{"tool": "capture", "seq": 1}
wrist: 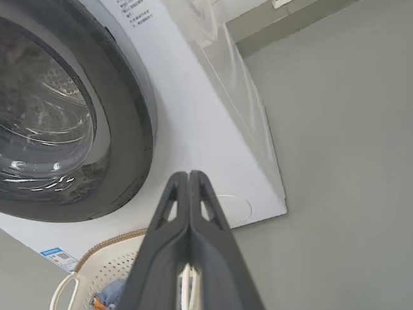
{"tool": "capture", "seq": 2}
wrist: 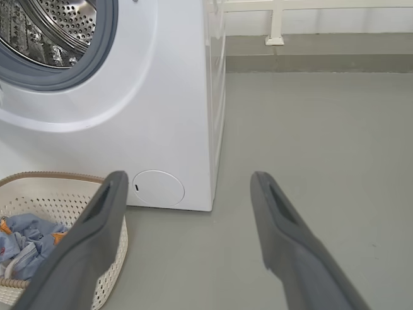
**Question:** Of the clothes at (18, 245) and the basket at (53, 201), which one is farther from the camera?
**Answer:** the basket

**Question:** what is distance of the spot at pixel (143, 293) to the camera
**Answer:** 53.2 cm

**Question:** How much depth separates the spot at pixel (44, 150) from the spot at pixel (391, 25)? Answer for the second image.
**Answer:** 62.7 cm

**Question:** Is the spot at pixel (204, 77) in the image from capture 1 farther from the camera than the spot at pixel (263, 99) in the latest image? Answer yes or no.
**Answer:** no

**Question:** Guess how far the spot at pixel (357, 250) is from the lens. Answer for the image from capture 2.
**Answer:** 58.8 cm

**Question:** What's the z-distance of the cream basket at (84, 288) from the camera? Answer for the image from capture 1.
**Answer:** 60.4 cm

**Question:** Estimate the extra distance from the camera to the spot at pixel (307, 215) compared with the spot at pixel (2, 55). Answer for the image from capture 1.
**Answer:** 17.8 cm

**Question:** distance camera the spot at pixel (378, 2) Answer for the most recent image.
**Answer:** 109.4 cm

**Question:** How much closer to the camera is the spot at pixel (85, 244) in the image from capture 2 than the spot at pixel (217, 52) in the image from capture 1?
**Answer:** 44.8 cm

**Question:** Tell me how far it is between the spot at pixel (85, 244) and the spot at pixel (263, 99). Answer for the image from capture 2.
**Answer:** 99.7 cm

